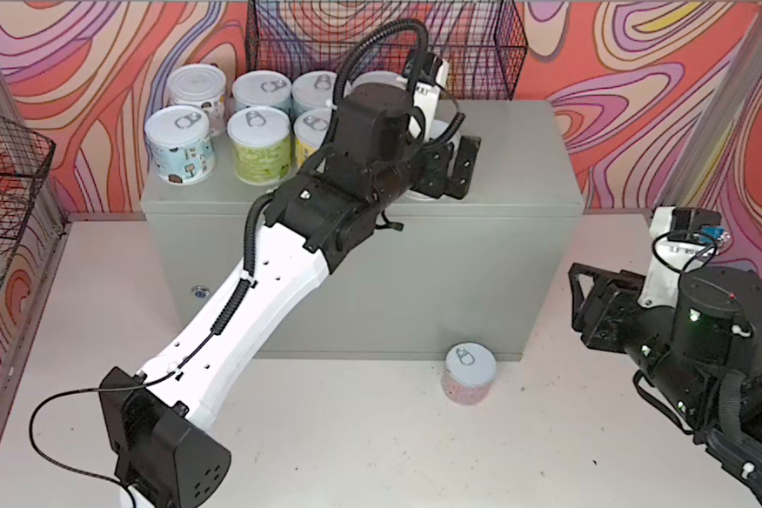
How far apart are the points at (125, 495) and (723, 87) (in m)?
1.095
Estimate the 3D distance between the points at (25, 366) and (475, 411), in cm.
71.2
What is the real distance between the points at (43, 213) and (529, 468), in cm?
97.3
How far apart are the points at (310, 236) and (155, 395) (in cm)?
18.2
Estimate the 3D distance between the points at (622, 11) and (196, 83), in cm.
66.4
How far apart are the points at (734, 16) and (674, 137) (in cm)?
23.3
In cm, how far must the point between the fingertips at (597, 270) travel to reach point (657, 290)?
9.8
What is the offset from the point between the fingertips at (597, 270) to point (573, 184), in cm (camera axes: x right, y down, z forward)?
1.9, -10.7, 11.6
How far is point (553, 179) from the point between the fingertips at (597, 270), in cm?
16.6
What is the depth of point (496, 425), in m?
0.983
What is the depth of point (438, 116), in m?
0.664
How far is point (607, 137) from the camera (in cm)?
115.6
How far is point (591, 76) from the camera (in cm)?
105.3
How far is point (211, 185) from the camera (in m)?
0.776
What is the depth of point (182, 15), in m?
0.975
